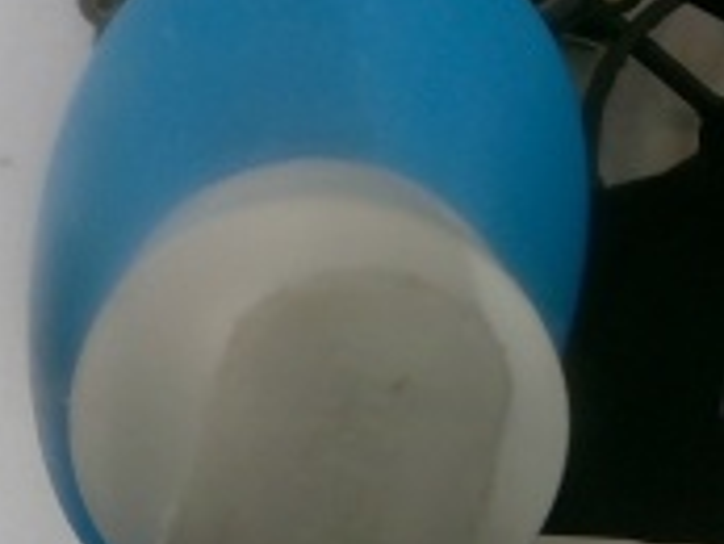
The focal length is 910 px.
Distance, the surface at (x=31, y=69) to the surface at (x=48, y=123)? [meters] around 0.019 meters
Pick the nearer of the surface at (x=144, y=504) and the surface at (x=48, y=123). the surface at (x=144, y=504)
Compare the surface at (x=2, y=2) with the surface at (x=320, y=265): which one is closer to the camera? the surface at (x=320, y=265)
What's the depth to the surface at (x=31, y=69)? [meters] around 0.288 meters
